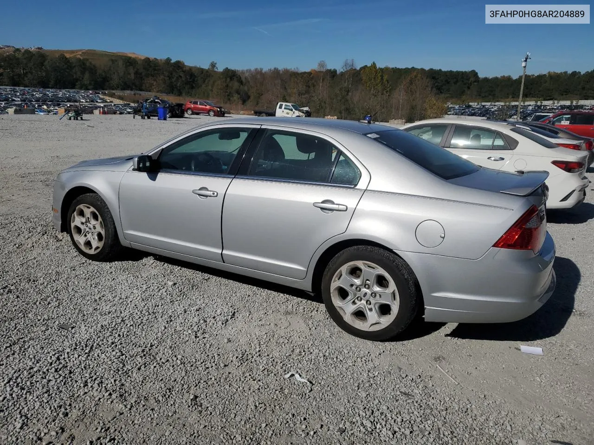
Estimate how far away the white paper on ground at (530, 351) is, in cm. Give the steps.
Edge pixels: (519, 349), (543, 351)
True size ≈ 17.7 cm
Size in the image = √((543 − 519)² + (351 − 349)²) = 24 px
Focal length ≈ 470 px
Distance from the camera = focal length × true size / size in the image = 470 × 17.7 / 24 = 346.6 cm
